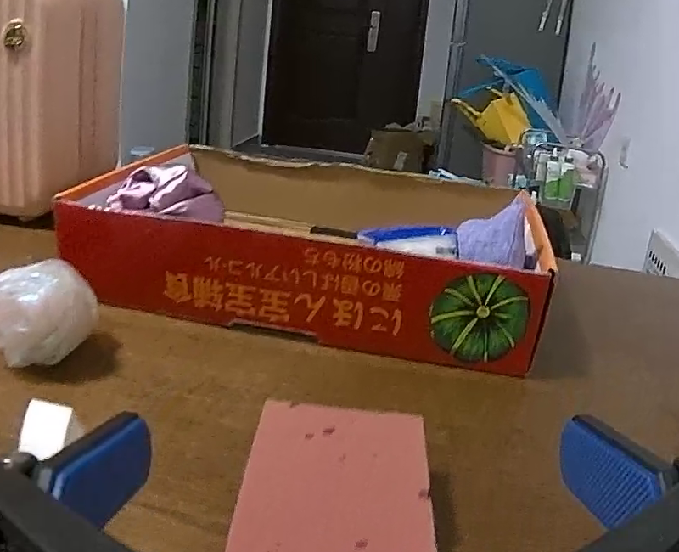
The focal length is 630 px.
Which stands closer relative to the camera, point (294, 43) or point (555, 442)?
point (555, 442)

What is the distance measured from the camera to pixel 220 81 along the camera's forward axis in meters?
3.887

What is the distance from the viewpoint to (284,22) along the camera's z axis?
4.548m

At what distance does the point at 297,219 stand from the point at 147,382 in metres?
0.299

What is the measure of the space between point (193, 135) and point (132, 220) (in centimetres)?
358.2

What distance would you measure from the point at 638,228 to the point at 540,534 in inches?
58.31

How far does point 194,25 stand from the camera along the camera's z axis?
11.277ft

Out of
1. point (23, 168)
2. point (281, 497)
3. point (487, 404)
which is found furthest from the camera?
point (23, 168)

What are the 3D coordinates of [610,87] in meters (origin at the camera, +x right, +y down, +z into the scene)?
(0.906, -0.631, 1.917)

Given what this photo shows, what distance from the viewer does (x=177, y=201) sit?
402 mm

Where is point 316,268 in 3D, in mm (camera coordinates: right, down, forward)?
(-14, -4, 372)

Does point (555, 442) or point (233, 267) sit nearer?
point (555, 442)

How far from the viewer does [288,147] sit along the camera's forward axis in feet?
15.839

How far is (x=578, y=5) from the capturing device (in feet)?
8.197

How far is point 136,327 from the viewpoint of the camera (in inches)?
15.35

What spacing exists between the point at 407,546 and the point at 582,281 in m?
0.414

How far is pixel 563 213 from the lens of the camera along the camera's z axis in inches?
75.55
